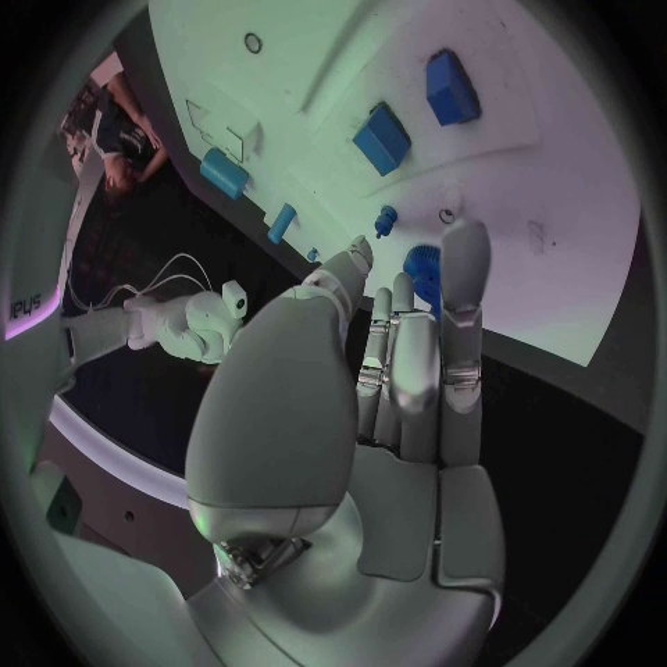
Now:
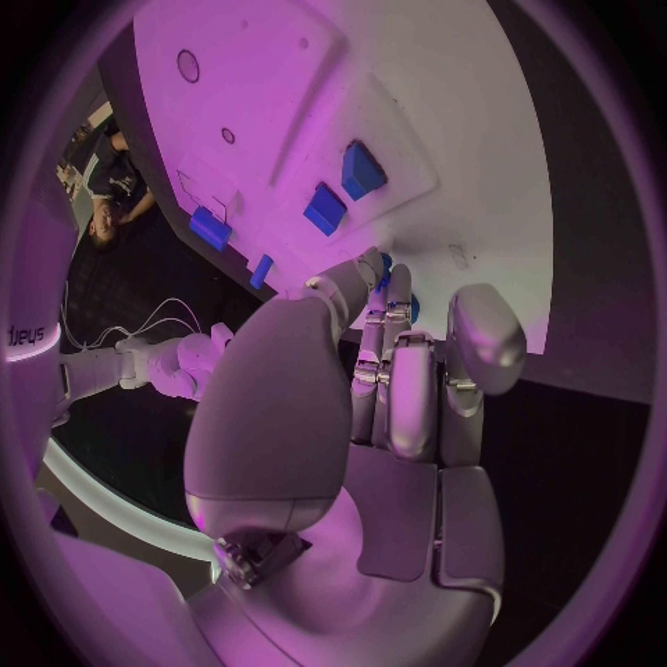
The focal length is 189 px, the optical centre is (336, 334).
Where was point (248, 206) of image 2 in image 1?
[270, 143]
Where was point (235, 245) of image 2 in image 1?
[251, 194]
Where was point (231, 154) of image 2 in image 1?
[255, 71]
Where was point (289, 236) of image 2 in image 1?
[319, 182]
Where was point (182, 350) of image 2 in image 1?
[191, 310]
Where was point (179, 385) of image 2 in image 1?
[188, 346]
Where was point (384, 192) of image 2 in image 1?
[471, 130]
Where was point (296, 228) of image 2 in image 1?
[331, 171]
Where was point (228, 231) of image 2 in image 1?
[244, 177]
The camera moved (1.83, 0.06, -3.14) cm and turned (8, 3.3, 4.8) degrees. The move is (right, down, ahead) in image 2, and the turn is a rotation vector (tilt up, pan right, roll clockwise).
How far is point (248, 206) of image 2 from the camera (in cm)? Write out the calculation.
Match in image 1: (270, 143)
Lens distortion: too large to triangulate
Estimated depth ≈ 16.8 cm
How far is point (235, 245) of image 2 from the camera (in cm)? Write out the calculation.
Match in image 1: (251, 194)
Lens distortion: too large to triangulate
Estimated depth ≈ 28.4 cm
